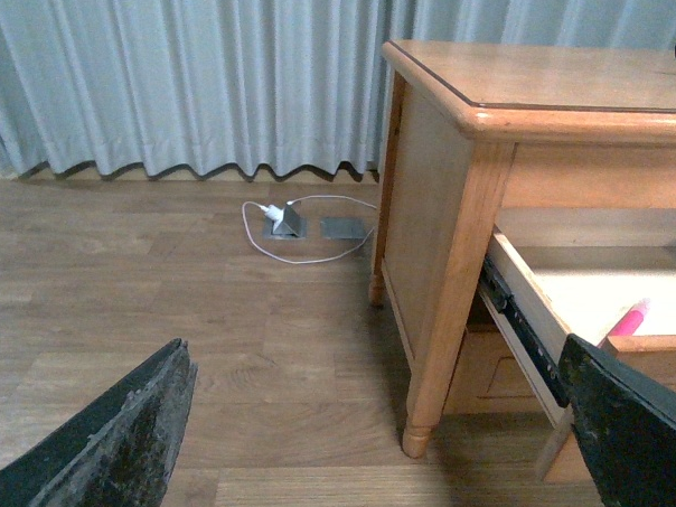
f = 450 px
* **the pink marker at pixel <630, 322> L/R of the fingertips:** right
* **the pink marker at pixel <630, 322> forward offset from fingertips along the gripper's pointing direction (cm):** 27.4
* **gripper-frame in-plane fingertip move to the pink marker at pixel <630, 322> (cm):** right by 29.1, down by 20.0
